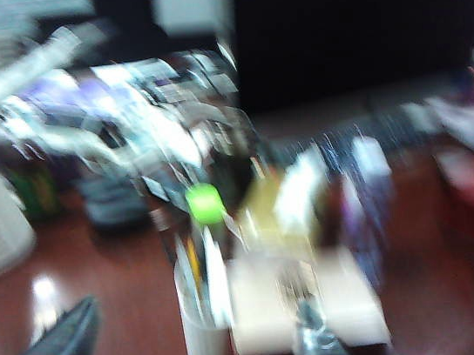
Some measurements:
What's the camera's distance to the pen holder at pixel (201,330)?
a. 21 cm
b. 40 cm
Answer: b
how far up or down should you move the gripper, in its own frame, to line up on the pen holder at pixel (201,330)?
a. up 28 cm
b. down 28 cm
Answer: b
